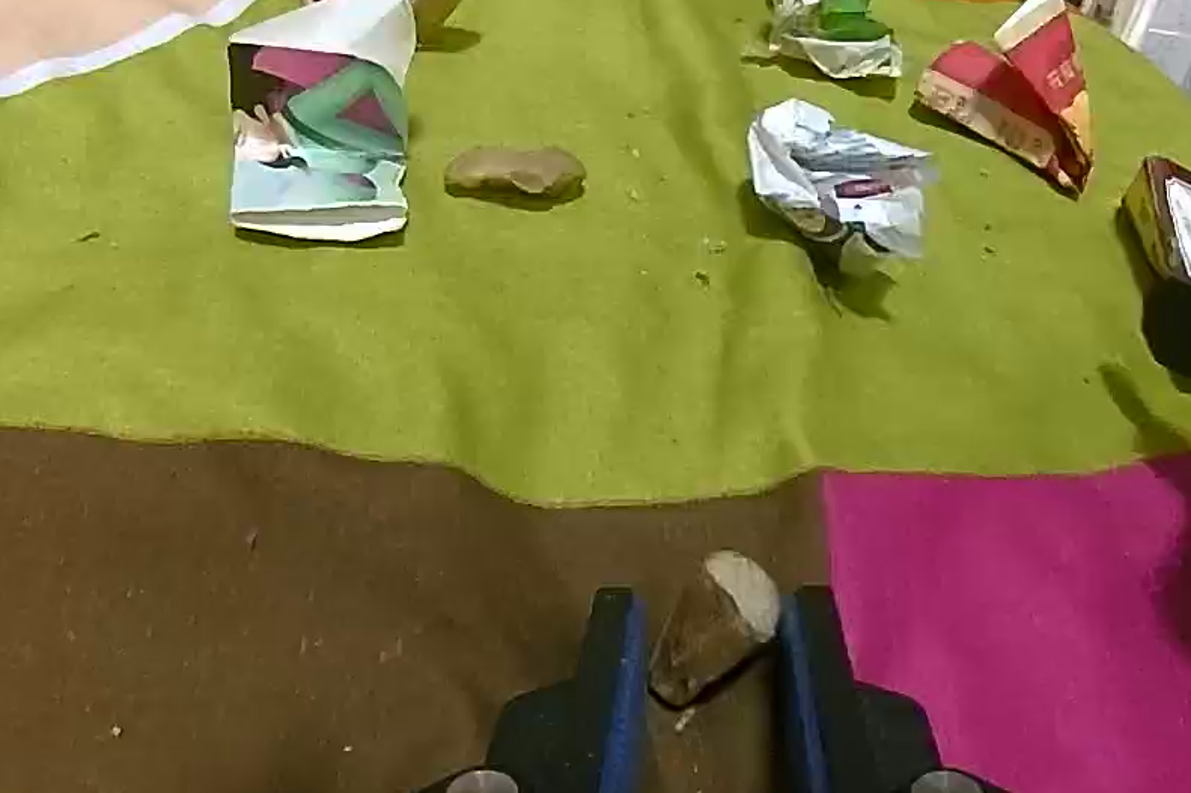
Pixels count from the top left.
Determine the physical width of the white packet at pixel (843,184). I need it in centimetres. Spell it out. -> four centimetres
how far away is the pink towel at pixel (1128,646) from the camera in this shot
I need it in centimetres. Spell it out. -> fourteen centimetres
